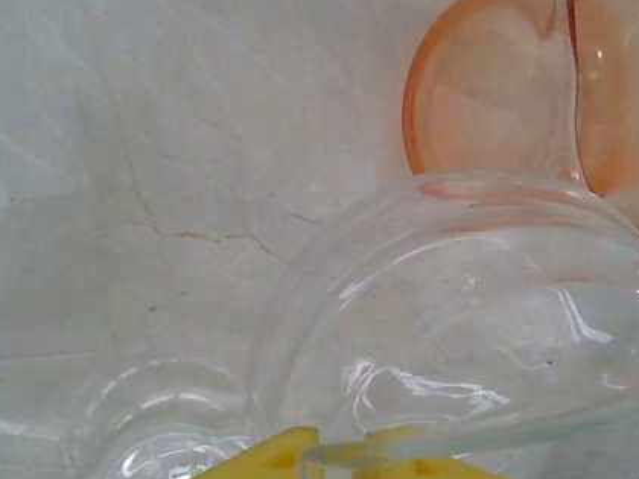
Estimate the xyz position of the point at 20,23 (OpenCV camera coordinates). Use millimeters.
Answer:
(-95, -69, 193)

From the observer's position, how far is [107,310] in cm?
21.6

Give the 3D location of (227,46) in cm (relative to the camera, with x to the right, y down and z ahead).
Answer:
(-3.3, -6.9, 21.4)

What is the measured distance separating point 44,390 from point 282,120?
0.129 meters

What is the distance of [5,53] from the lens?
0.632 ft

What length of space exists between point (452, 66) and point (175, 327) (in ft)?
0.491

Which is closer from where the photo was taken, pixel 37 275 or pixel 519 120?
pixel 37 275

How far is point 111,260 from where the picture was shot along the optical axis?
0.214 metres

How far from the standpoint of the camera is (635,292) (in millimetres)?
104

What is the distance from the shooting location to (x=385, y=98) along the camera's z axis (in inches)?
9.31

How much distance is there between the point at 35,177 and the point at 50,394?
0.077m

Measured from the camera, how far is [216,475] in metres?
0.076

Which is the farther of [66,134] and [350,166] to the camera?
[350,166]

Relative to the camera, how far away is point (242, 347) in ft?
0.772

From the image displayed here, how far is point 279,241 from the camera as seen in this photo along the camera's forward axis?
23.2 cm

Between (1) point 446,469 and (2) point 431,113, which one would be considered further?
(2) point 431,113

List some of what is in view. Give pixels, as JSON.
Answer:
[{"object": "clear glass dripper", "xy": [505, 317]}]

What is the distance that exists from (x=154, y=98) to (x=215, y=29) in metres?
0.032
